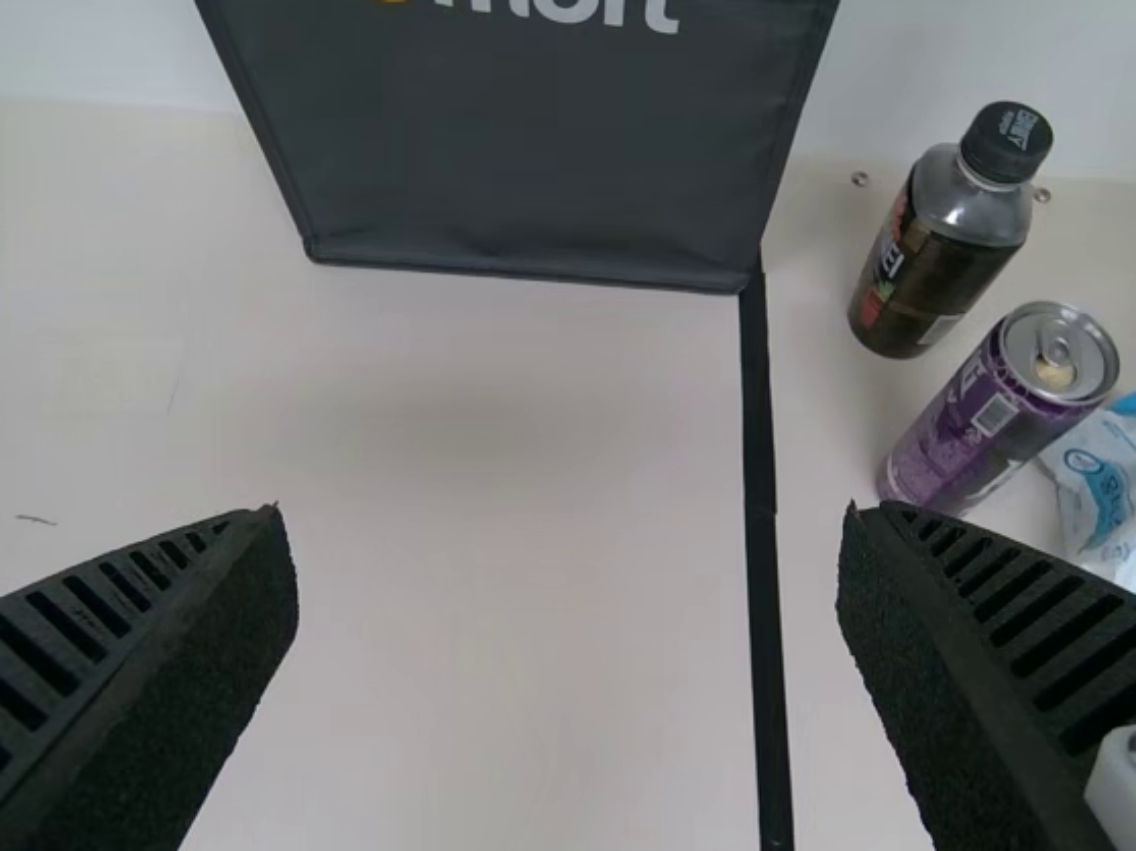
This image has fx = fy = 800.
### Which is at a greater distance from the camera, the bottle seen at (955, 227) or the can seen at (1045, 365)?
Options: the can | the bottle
the bottle

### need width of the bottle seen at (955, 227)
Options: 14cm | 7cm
7cm

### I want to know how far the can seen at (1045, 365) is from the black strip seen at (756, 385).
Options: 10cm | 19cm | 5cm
19cm

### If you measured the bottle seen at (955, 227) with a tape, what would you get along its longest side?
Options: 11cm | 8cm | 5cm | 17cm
17cm

